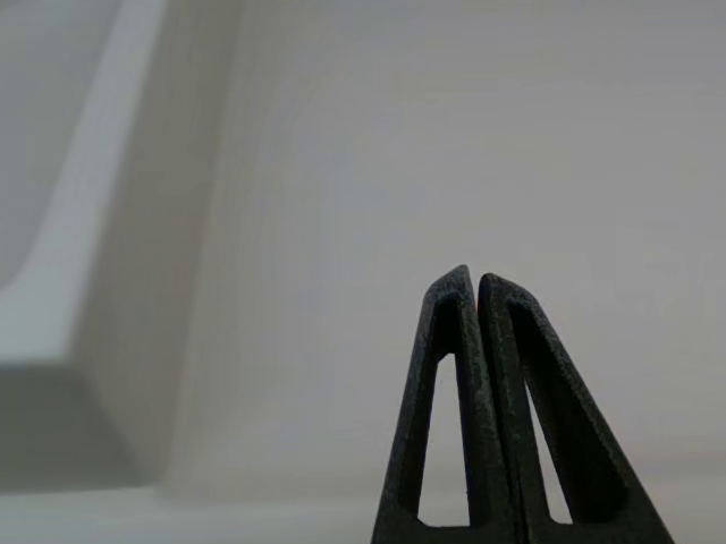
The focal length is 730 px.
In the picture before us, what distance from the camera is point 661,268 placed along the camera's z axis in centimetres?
23.3

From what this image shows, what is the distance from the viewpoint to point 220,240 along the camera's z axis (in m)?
0.26

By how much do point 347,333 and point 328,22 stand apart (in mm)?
169

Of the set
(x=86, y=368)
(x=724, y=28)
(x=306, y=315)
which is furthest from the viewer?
(x=724, y=28)

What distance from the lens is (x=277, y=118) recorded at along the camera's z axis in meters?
0.30

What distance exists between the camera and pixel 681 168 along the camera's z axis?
261 millimetres

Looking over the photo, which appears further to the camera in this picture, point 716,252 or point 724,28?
point 724,28

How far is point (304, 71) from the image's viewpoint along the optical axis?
31.4cm

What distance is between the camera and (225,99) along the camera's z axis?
0.31 metres

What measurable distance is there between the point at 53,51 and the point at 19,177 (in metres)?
0.09

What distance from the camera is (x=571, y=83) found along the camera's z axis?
0.30 metres

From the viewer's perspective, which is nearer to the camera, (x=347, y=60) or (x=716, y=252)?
(x=716, y=252)

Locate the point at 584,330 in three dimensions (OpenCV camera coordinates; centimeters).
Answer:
(6.9, 1.8, 22.0)

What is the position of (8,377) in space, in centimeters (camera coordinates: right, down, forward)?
(-7.3, 2.2, 15.7)

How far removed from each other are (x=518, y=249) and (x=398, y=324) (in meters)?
0.05

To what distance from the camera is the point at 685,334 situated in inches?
8.49

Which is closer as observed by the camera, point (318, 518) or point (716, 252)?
point (318, 518)

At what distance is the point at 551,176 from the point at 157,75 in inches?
5.35

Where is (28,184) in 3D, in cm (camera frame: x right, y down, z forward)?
(-13.8, -3.6, 32.0)

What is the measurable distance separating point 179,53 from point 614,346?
0.550 feet

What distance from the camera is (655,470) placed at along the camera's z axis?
18.8 centimetres

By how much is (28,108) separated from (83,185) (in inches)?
7.71

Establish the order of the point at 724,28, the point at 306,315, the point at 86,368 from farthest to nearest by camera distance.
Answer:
the point at 724,28
the point at 306,315
the point at 86,368
